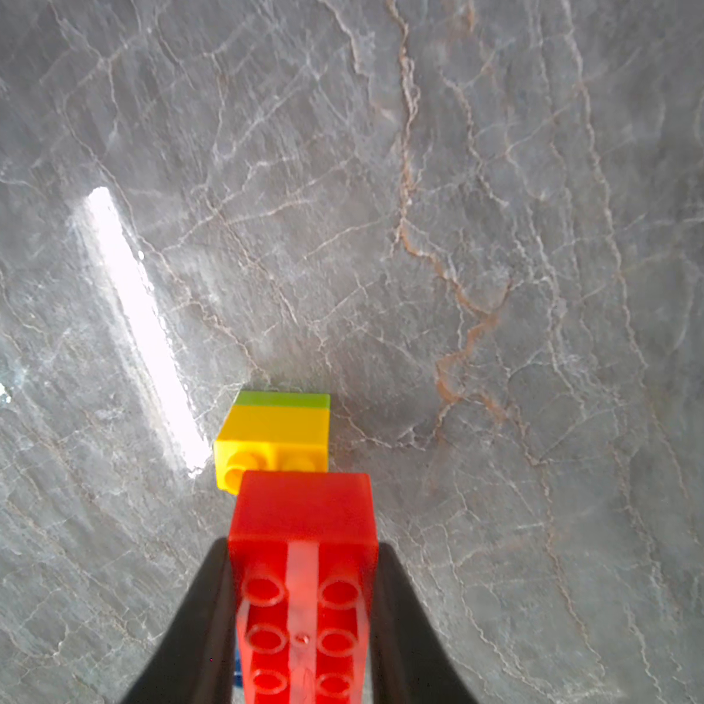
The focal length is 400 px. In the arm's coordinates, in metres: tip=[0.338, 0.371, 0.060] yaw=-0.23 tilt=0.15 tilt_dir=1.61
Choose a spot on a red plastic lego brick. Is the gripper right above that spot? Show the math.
Red plastic lego brick: at (301, 609)
Spot straight below the gripper: (301, 566)
Offset right in the picture ≈ 0.001 m
Offset up in the picture ≈ -0.003 m
Picture right, in the arm's axes = (cos(yaw), sin(yaw)) = (cos(-0.23), sin(-0.23)) = (0.974, -0.228)
Picture up, in the arm's axes = (-sin(yaw), cos(yaw)) = (0.228, 0.974)
Move = offset right × picture right + offset up × picture up = 0.001 × (0.974, -0.228) + (-0.003) × (0.228, 0.974) = (0.000, -0.003) m
Target = tip + move = (0.338, 0.371) + (0.000, -0.003) = (0.338, 0.368) m
Length of the move = √(0.000² + (-0.003)²) = 0.003 m
Lined up (within 0.02 m)? 0.003 < 0.02, so yes
